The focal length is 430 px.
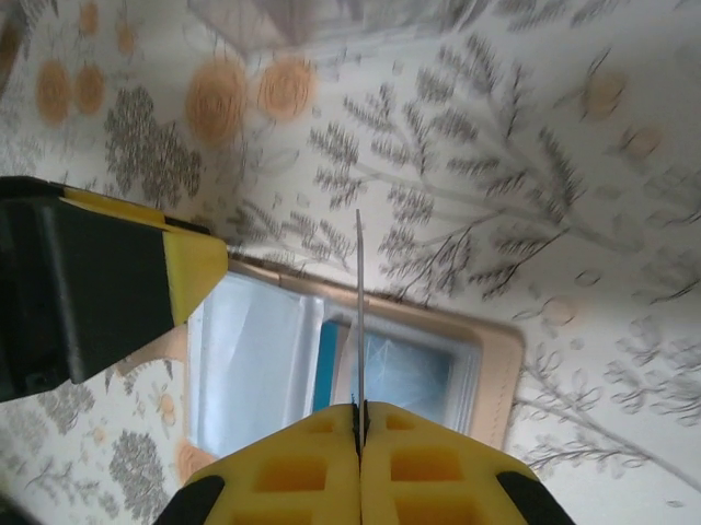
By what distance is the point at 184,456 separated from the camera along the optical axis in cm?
23.8

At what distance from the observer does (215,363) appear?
0.716 feet

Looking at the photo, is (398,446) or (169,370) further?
(169,370)

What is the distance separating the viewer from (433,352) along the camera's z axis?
15.9 centimetres

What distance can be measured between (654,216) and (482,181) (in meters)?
0.051

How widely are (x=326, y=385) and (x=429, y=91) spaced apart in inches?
4.80

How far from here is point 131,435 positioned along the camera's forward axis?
0.858 ft

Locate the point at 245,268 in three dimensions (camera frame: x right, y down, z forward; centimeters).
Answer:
(-5.1, 0.3, 20.2)

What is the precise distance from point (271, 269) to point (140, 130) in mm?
115

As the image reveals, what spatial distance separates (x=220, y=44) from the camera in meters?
0.198

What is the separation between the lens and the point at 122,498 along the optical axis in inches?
10.76

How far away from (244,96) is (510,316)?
0.147 m

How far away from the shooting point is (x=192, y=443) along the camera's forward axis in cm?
23.4

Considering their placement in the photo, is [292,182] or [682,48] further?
[292,182]

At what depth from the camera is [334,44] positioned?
0.553 ft

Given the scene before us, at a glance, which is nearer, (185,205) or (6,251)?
(6,251)

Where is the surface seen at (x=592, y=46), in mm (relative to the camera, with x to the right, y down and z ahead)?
(71, -65, 127)

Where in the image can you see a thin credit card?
[362,350]
